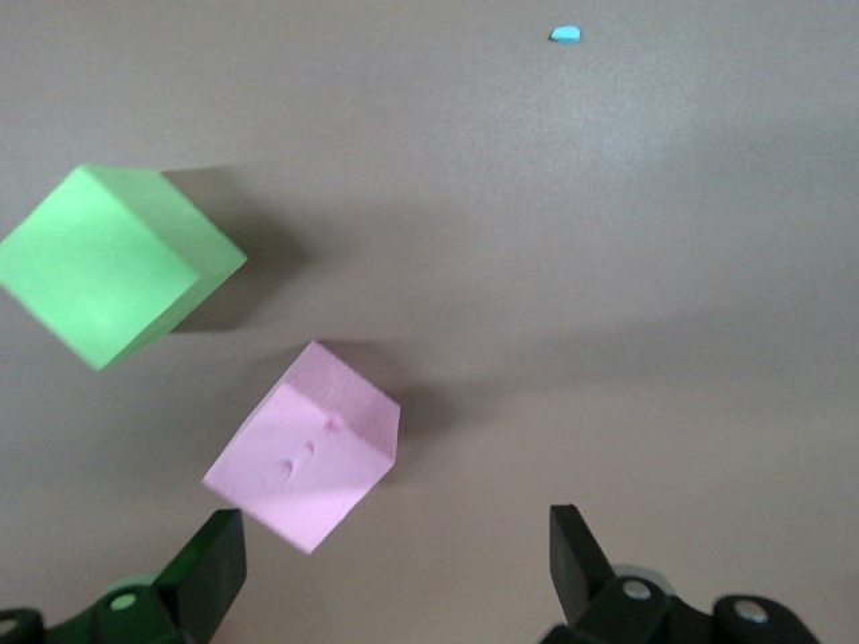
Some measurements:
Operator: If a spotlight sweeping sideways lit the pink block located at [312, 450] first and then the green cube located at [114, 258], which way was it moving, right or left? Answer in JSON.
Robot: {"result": "left"}
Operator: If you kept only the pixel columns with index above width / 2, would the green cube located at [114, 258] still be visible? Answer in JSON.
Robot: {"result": "no"}
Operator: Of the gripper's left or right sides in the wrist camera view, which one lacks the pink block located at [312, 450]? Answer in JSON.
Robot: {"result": "right"}
